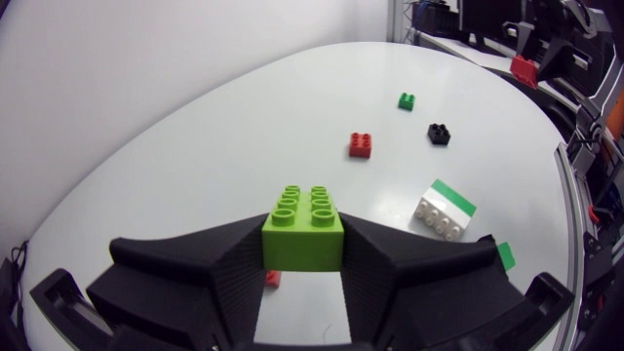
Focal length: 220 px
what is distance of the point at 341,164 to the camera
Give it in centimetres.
The point at 341,164 sits about 30.7 cm away.
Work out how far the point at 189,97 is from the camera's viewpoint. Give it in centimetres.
I'd estimate 53.0 cm.
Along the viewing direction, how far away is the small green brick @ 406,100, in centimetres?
It's about 39.2 cm away.
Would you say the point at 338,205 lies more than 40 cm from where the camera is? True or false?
False.
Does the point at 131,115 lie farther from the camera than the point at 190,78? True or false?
False.
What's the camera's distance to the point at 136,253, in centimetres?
3.7 cm from the camera.
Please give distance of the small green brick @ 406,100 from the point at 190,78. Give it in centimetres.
52.3 cm
